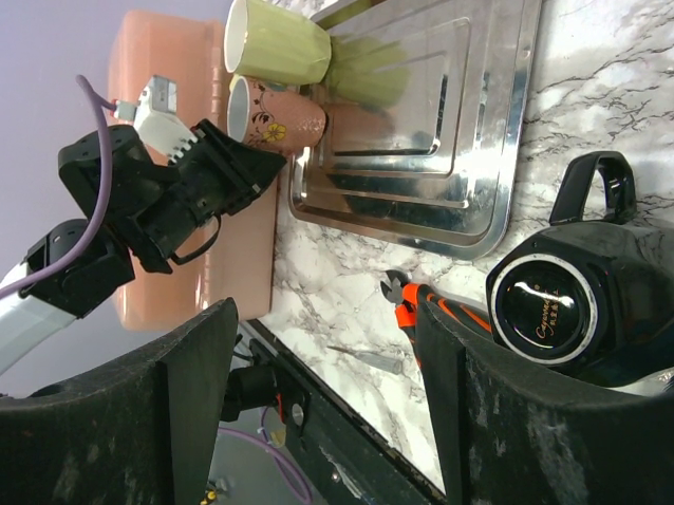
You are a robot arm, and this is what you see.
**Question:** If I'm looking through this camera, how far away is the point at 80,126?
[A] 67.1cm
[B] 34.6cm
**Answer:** A

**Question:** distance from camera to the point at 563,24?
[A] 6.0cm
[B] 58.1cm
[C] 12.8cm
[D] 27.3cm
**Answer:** D

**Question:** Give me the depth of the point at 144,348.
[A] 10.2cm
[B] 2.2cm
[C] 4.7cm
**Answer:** A

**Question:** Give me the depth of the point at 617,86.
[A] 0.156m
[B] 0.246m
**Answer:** B

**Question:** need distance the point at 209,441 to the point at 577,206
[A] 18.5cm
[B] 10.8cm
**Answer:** A

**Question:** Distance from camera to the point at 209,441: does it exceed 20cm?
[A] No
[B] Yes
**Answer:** A

